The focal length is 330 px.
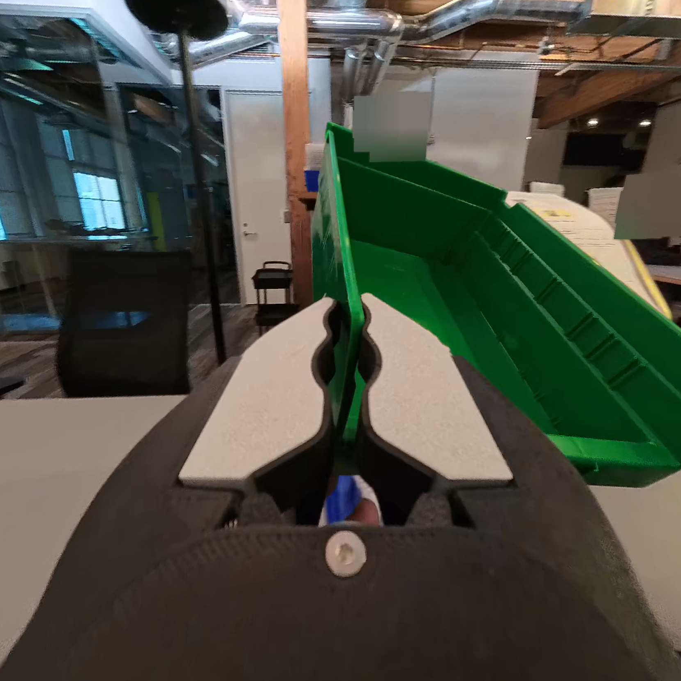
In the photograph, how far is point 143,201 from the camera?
4052mm

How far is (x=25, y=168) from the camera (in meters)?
4.489

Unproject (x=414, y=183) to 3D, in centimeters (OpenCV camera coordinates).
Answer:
(7.7, -16.3, 32.9)

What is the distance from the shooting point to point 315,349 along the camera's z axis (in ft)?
0.314

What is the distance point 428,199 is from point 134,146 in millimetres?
4878

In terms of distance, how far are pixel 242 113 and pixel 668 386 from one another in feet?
14.411

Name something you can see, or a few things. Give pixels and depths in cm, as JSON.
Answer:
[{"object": "black chair", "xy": [124, 323], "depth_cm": 100.0}, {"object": "lamp pole", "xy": [201, 186], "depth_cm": 158.1}, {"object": "empty green bin", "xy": [487, 314], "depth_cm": 31.9}]

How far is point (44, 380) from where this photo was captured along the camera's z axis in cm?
235.3

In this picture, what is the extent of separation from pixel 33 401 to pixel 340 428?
3.096 ft

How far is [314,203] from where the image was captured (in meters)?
1.781

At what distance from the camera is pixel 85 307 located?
1.032m

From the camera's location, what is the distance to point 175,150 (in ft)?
13.859

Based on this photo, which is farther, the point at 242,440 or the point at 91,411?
the point at 91,411

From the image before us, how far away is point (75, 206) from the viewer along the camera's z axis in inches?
183.14

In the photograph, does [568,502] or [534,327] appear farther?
[534,327]

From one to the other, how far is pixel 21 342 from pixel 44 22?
9.450ft

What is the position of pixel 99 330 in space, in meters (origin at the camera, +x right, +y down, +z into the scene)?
(-0.724, -0.036, 1.019)

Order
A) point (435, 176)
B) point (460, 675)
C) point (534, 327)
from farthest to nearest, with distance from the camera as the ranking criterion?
point (435, 176) → point (534, 327) → point (460, 675)
